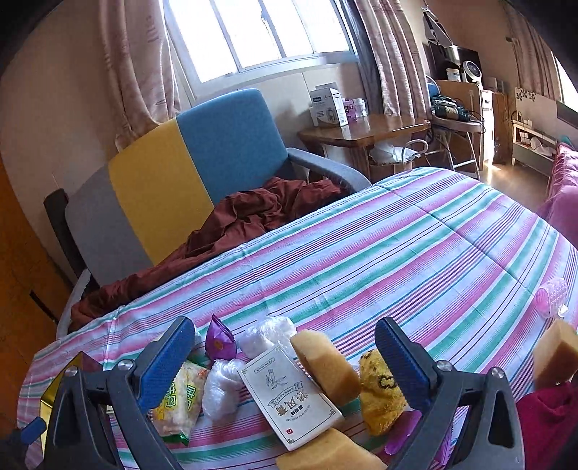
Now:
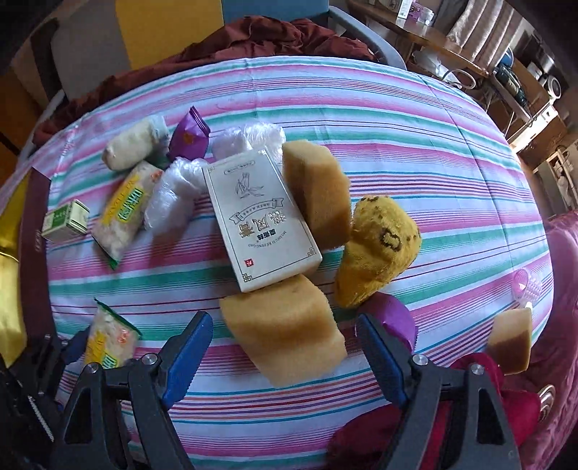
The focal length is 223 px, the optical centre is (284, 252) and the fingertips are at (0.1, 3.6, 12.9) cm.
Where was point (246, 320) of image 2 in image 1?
[295, 467]
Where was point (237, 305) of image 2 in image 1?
[288, 460]
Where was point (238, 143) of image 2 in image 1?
[258, 341]
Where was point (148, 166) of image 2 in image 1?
[193, 366]
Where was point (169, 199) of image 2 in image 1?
[219, 394]
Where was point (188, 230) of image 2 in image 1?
[238, 413]
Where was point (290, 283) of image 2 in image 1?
[323, 436]
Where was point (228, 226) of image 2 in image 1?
[268, 411]
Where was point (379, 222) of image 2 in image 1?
[375, 373]
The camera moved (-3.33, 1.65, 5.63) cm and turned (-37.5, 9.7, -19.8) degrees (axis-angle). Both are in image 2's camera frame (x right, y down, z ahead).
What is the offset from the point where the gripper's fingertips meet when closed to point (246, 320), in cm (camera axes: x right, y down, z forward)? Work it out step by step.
Same point in image 1: (295, 467)
Lens distortion: too large to triangulate
Estimated depth ≈ 11.8 cm
Right of the camera ≈ -2.1 cm
Down from the camera ≈ 3.8 cm
Offset = (right, down, depth) − fingertips = (-2.1, 3.8, 11.8) − (0.1, 3.6, 12.9) = (-2.2, 0.2, -1.1) cm
Between the fingers? maybe
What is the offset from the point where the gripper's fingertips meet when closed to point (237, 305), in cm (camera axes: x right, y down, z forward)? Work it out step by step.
Same point in image 1: (288, 460)
Lens distortion: too large to triangulate
Estimated depth ≈ 12.5 cm
Right of the camera = (x − centre x) × depth / focal length = (237 − 284) × 12.5 / 223 = -2.6 cm
Down from the camera = (y − centre y) × depth / focal length = (305 − 252) × 12.5 / 223 = 3.0 cm
Offset = (right, down, depth) − fingertips = (-2.6, 3.0, 12.5) − (0.1, 3.6, 12.9) = (-2.7, -0.6, -0.4) cm
Between the fingers? maybe
